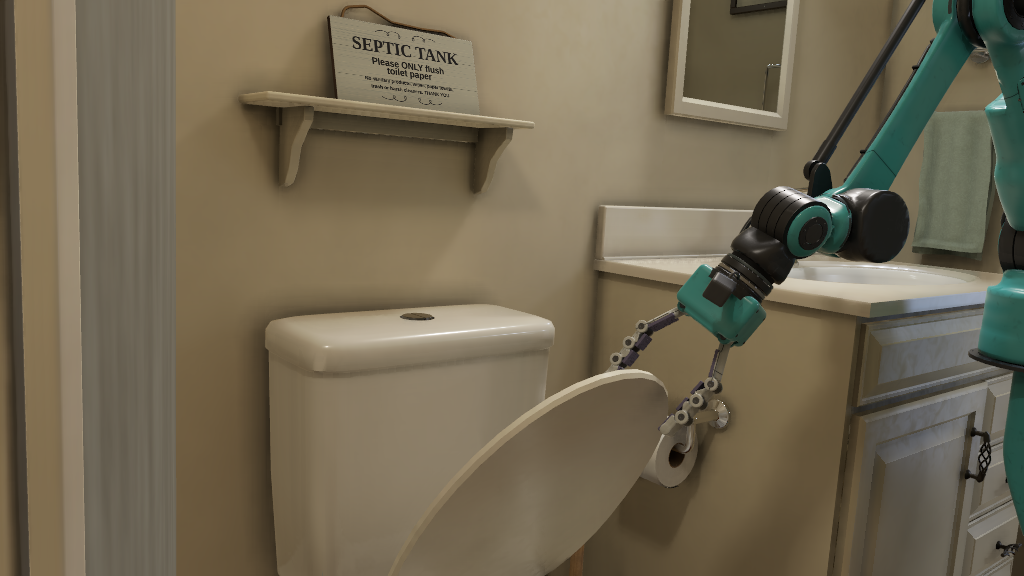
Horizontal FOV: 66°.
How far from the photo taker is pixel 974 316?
1329mm

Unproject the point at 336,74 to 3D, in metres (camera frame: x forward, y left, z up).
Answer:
(1.083, 0.239, 0.291)

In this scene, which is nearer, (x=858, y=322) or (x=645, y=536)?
(x=858, y=322)

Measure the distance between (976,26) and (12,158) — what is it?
3.295 ft

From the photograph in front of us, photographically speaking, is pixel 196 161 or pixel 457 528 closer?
pixel 457 528

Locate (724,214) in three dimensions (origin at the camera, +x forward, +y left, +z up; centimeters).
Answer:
(167.3, -44.7, 15.4)

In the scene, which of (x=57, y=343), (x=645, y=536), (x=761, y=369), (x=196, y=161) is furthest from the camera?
(x=645, y=536)

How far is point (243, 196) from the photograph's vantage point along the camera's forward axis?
105.9cm

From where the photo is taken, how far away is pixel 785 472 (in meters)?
1.199

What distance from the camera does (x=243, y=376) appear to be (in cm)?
109.4

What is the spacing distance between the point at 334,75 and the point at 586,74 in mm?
501

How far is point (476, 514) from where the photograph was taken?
86.6cm

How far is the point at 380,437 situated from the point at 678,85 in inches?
35.48

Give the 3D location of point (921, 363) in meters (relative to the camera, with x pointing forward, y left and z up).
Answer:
(1.208, -0.621, -0.115)

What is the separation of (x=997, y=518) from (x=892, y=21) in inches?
48.13

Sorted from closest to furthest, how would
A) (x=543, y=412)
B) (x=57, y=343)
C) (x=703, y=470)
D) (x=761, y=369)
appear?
(x=57, y=343) < (x=543, y=412) < (x=761, y=369) < (x=703, y=470)

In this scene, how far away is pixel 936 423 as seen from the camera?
1.269 metres

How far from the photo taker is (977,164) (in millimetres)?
1820

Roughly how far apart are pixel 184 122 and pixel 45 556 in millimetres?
754

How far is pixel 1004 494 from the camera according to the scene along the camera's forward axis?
151.8 centimetres

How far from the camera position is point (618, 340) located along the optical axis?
1.459 m

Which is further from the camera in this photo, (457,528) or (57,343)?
(457,528)

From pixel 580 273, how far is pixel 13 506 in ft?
3.848
